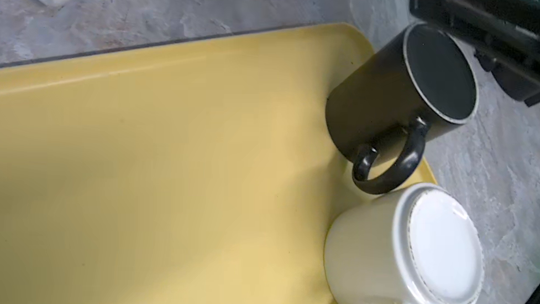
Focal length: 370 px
- Estimate the width of the black mug seen at (402, 100): is it above 100 mm? Write 1 for yes and 0 for no.
- 0
- On screen, must the black mug seen at (402, 100) move down or up to reach the cream mug seen at (402, 261)?
- down
